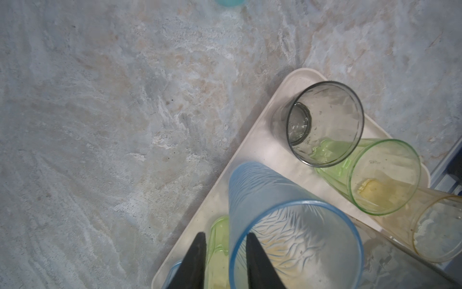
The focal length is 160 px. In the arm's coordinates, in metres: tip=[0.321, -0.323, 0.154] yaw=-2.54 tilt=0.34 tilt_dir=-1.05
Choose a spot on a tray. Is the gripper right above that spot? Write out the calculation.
Tray: pixel (272, 154)
Spot straight below the gripper: (227, 238)
Error right in the picture ≈ 0.067 m
Error up in the picture ≈ 0.021 m
Picture right, in the arm's axes = (cos(yaw), sin(yaw)) = (cos(-2.54), sin(-2.54)) = (-0.824, -0.566)
Picture up, in the arm's axes = (-sin(yaw), cos(yaw)) = (0.566, -0.824)
Move = error right × picture right + error up × picture up = 0.067 × (-0.824, -0.566) + 0.021 × (0.566, -0.824) = (-0.043, -0.055) m
Target = tip + move = (0.321, -0.323) + (-0.043, -0.055) = (0.278, -0.378) m
Length of the move = √((-0.043)² + (-0.055)²) = 0.070 m
Lined up (within 0.02 m)? 0.070 ≥ 0.02, so no
